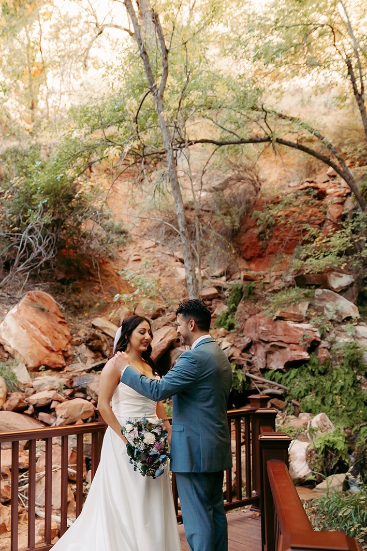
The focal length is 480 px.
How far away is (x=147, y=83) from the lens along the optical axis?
8762mm

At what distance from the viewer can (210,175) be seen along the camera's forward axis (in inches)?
509

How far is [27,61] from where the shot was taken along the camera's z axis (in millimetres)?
12811

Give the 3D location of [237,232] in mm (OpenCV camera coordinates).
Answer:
(1327, -1036, 12327)

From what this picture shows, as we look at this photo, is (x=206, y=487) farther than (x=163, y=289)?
No

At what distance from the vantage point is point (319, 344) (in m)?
9.02

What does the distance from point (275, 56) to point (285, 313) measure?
4.68 metres

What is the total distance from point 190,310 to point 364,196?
815 centimetres

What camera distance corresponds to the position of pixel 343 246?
30.4 ft

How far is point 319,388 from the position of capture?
8.35 m

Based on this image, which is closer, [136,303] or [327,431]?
[327,431]

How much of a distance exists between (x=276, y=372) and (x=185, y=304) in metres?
6.19

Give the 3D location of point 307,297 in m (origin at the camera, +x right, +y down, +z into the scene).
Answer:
(2.45, 0.46, 9.76)

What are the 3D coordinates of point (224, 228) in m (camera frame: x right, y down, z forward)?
(1.01, -1.14, 12.34)

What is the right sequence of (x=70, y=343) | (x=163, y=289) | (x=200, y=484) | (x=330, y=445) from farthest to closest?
1. (x=163, y=289)
2. (x=70, y=343)
3. (x=330, y=445)
4. (x=200, y=484)

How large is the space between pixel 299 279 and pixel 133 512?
303 inches

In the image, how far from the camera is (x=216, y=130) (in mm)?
10890

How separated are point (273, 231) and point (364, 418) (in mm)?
5231

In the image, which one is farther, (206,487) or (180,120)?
(180,120)

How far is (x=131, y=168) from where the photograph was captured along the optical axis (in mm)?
13639

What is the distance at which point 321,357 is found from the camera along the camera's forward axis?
881cm

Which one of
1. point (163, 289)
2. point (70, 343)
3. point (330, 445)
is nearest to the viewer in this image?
point (330, 445)

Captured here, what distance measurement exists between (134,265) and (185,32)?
588 cm
